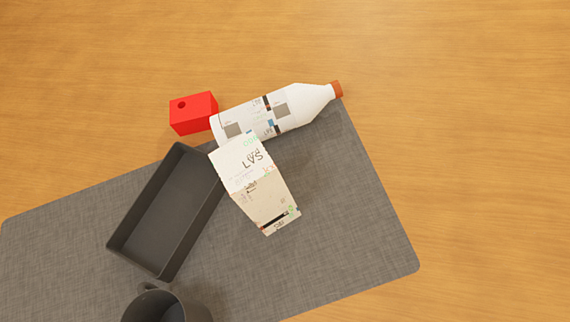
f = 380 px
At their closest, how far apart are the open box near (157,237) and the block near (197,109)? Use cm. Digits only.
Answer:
3.6
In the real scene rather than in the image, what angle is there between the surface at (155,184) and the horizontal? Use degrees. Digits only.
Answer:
90
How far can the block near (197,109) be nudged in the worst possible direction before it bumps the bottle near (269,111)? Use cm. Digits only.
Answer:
0.9
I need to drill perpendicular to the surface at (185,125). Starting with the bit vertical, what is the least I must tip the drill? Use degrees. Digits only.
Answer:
90
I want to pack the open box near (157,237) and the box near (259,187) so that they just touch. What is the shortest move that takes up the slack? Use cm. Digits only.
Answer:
4.6
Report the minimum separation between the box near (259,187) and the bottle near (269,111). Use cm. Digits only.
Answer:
7.2
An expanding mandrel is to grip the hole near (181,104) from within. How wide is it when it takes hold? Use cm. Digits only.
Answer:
1.6
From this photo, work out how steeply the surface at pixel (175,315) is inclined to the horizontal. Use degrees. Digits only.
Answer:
0
